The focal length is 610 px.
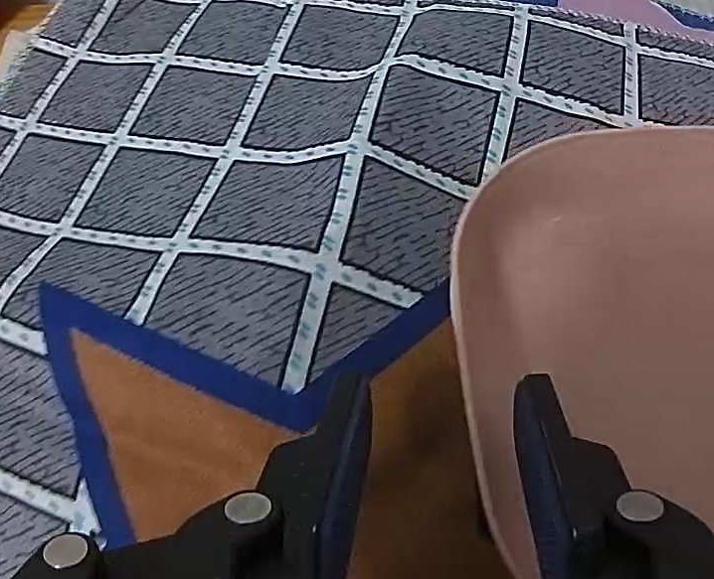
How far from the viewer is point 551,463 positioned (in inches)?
3.53

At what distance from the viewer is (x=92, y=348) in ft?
0.474

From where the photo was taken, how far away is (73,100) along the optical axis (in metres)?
0.203

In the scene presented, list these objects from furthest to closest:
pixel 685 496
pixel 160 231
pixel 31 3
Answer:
pixel 31 3 > pixel 160 231 > pixel 685 496

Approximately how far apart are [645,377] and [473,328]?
0.152 ft

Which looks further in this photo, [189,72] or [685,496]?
[189,72]

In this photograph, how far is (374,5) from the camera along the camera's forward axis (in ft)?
0.708

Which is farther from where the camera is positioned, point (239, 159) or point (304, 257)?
point (239, 159)

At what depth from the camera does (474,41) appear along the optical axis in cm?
19.2

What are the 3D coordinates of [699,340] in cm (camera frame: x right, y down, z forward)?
(8.9, 1.5, 14.2)

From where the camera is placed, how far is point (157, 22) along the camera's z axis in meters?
0.220

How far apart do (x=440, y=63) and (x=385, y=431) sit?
118 mm

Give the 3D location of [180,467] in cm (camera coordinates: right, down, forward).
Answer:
(-4.3, 4.3, 13.9)

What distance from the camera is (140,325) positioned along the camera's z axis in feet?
0.482

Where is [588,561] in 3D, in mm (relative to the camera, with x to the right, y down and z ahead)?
(29, 37, 71)

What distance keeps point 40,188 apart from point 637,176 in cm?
18.6

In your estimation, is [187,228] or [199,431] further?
[187,228]

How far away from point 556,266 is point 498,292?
0.019 m

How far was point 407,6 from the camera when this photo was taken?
0.214m

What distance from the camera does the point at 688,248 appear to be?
154mm

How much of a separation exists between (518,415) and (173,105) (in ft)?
0.506

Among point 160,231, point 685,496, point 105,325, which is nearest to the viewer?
point 685,496

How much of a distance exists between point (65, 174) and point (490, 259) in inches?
5.48
